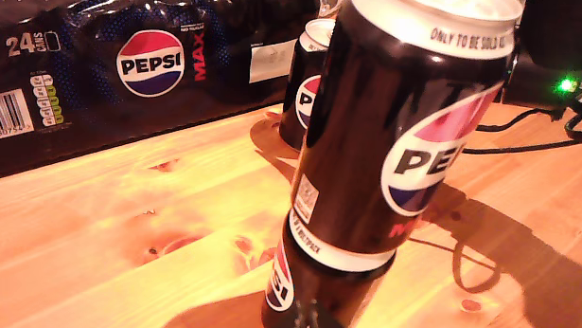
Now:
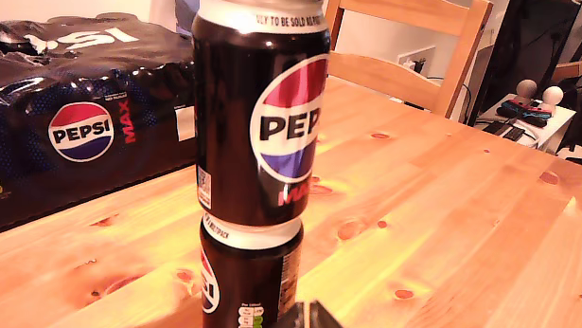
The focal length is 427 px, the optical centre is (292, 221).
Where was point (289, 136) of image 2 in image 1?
[428, 172]
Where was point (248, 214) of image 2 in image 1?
[347, 240]
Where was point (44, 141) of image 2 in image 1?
[110, 71]
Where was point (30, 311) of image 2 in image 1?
[87, 261]
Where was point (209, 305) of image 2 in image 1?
[277, 304]
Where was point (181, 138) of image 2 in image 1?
[252, 80]
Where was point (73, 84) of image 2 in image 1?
[148, 7]
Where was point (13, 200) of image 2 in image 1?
[73, 131]
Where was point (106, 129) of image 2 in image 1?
[177, 63]
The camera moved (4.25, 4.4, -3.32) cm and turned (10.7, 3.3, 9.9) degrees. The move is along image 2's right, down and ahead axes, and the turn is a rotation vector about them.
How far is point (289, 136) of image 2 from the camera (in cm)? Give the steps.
Match in image 1: (428, 172)
Lens distortion: small
Corrected for the turn = (428, 172) rotated by (-10.7, -3.3, -9.9) degrees = (397, 232)
Shift in x = 397 - 289 = 108 px
Pixels from centre = 397 - 292 = 105 px
Depth = (focal length × move right - pixels from centre × move ahead) / shift = (427 × 4.25 - 105 × (-3.32)) / 108 = (1814.75 - (-348.6)) / 108 = 2163.35 / 108 = 20.0 cm
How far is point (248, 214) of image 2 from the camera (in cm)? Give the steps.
Match in image 1: (347, 240)
Lens distortion: small
Corrected for the turn = (347, 240) rotated by (-10.7, -3.3, -9.9) degrees = (333, 313)
Shift in y = 313 - 214 = 99 px
Pixels from centre = 313 - 221 = 92 px
Depth = (focal length × move down - pixels from centre × move ahead) / shift = (427 × 4.4 - 92 × (-3.32)) / 99 = (1878.8 - (-305.44)) / 99 = 2184.24 / 99 = 22.1 cm
